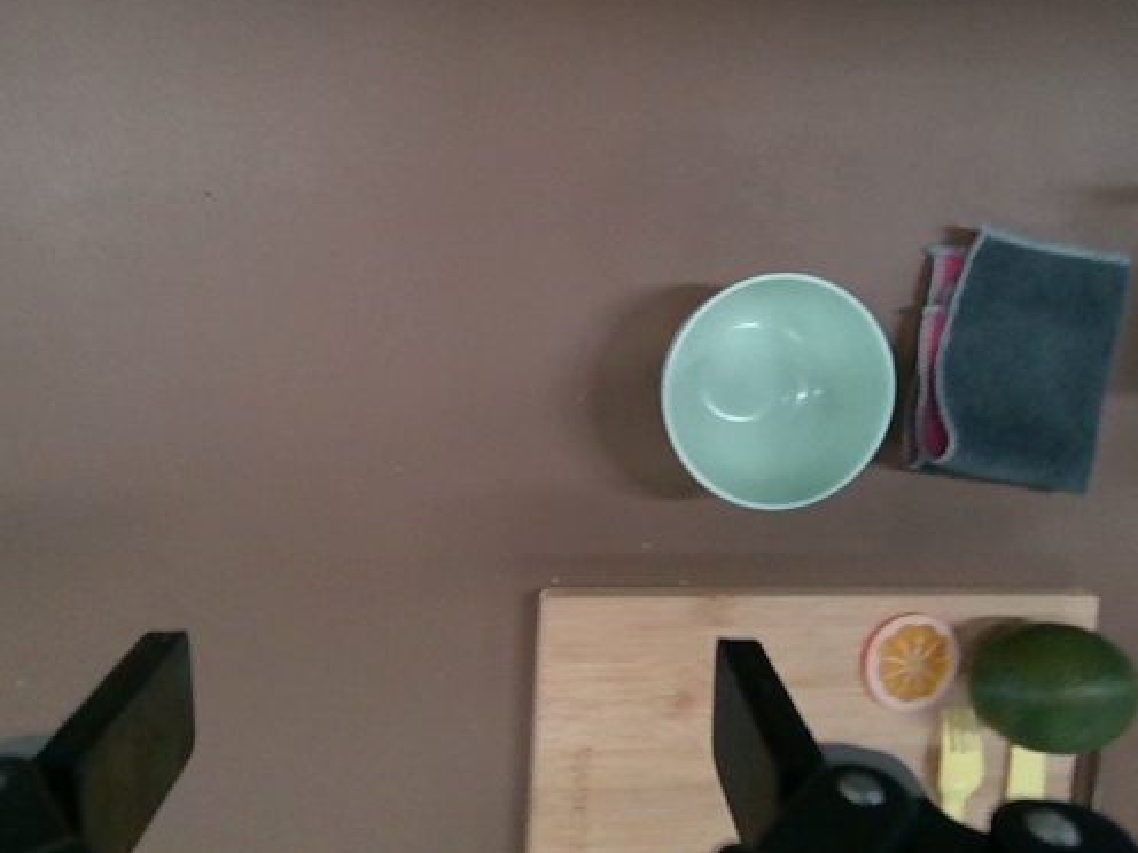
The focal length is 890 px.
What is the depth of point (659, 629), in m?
0.49
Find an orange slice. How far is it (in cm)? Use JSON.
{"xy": [909, 663], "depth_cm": 50.3}
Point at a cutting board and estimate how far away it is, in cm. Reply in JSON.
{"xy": [629, 808], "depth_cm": 50.1}
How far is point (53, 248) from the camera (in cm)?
45.5
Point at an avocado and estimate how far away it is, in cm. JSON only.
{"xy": [1051, 686], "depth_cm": 45.8}
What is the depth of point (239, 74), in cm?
45.6
